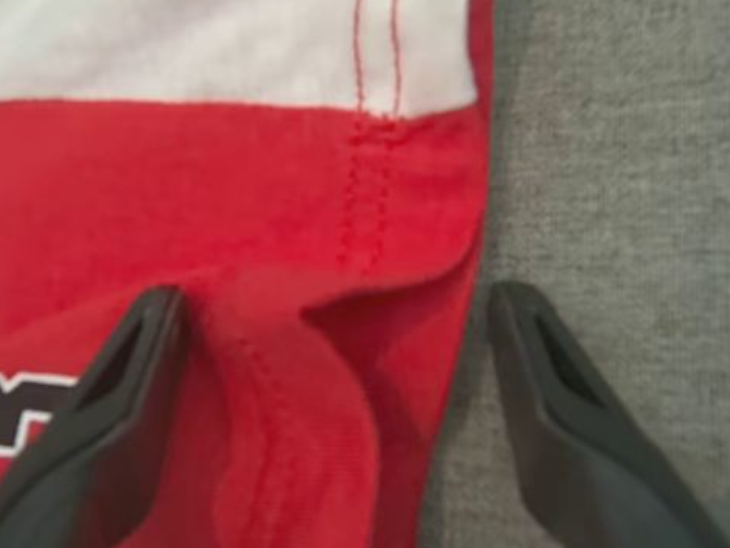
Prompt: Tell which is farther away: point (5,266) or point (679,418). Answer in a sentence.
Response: That would be point (5,266).

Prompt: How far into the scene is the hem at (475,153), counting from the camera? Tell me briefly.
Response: About 96 mm.

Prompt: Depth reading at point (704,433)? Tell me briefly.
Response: Maybe 83 mm.

